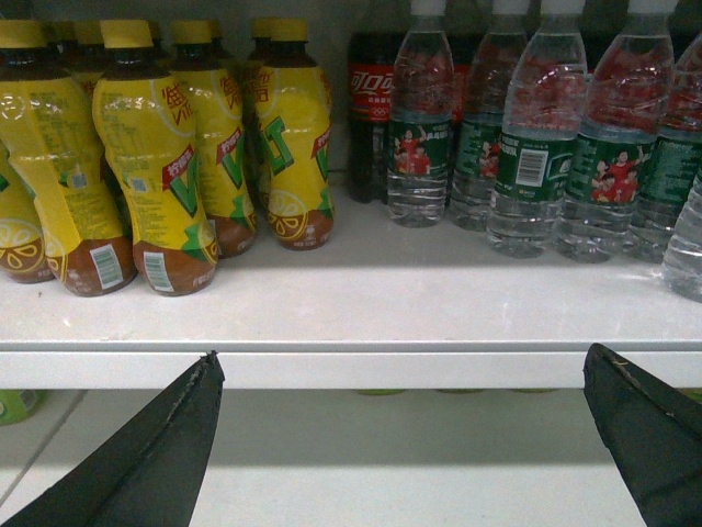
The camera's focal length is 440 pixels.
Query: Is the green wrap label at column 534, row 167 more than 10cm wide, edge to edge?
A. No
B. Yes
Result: A
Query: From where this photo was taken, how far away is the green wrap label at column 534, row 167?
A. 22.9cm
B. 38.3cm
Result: B
